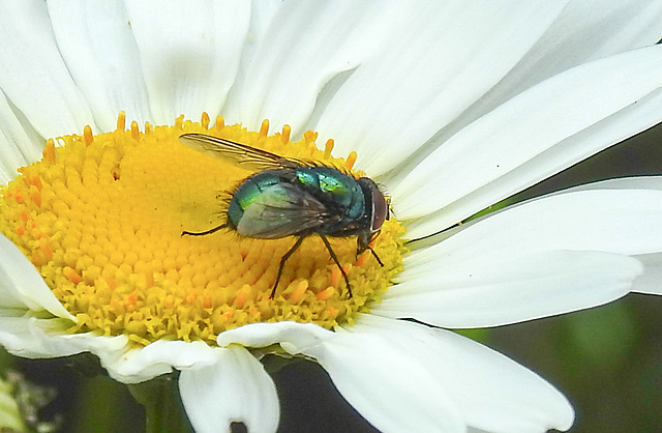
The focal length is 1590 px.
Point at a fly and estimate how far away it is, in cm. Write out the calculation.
Position in the image: (295, 200)
Edges: (179, 138), (380, 229)
Size in the image = √((380 − 179)² + (229 − 138)²) = 221 px
Real size ≈ 1.2 cm
Distance from the camera = focal length × real size / size in the image = 1590 × 1.2 / 221 = 8.6 cm
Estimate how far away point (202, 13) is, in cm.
10.4
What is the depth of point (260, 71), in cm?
10.4
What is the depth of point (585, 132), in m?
0.091
